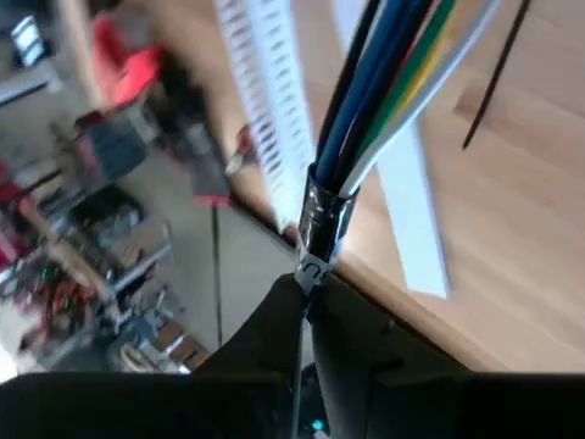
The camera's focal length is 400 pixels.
If you stretched a string from the surface at (539, 282) straight to the surface at (188, 262), how long would it be, in millimetres? Answer in a sentence.
Answer:
The distance of the surface at (539, 282) from the surface at (188, 262) is about 3966 millimetres.
Estimate depth: the surface at (188, 262). Give it in millimetres. Answer in a sentence.
Answer:
The distance from the camera to the surface at (188, 262) is 4105 millimetres.
Quick one: depth of the surface at (167, 46), in millimetres? Answer in a sentence.
Answer:
From the lens, the surface at (167, 46) is about 558 millimetres away.
In this image, is the surface at (121, 268) over 9000 millimetres away from the camera? (yes/no)
Answer:
No.
Is the distance from the camera to the surface at (425, 277) greater than the distance to the surface at (427, 107)? (yes/no)
Answer:
Yes.
